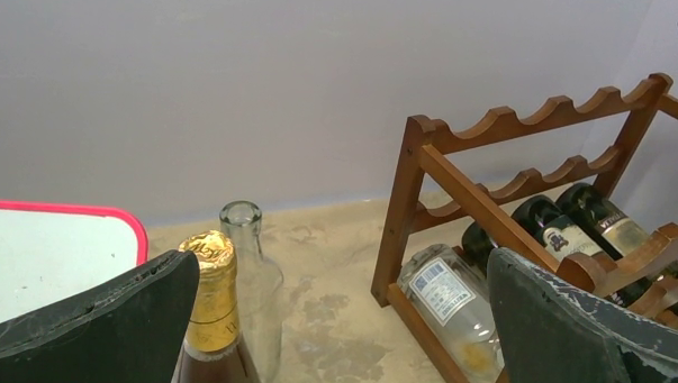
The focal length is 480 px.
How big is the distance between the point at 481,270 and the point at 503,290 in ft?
1.748

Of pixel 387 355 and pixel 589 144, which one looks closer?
pixel 387 355

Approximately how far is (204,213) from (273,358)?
1.021 ft

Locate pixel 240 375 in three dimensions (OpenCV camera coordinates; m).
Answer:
(-0.057, 0.106, 0.284)

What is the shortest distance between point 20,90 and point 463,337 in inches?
21.66

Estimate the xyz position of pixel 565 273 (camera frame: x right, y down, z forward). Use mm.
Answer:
(163, 59, 339)

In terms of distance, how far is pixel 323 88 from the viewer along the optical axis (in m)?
0.643

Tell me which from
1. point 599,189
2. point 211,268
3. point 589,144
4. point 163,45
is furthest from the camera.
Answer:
point 589,144

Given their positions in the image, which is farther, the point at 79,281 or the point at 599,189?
the point at 599,189

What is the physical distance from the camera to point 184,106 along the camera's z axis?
600 millimetres

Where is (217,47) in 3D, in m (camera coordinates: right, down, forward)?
(-0.141, -0.168, 0.566)

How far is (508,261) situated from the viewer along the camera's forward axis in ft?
0.417

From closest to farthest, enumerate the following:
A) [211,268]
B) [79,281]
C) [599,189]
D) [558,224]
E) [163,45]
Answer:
[211,268] < [79,281] < [163,45] < [558,224] < [599,189]

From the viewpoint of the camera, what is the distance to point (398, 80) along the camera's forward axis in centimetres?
67.1

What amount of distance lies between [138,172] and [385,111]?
1.128ft

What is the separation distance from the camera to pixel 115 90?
1.846 feet

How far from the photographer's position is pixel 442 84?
70.0cm

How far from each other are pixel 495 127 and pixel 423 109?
0.709 feet

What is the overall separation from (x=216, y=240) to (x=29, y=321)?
0.482ft

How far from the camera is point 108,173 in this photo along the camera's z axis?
2.057 ft

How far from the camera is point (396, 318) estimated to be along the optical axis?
608mm

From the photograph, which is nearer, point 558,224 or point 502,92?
point 558,224

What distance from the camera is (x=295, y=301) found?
2.021 ft
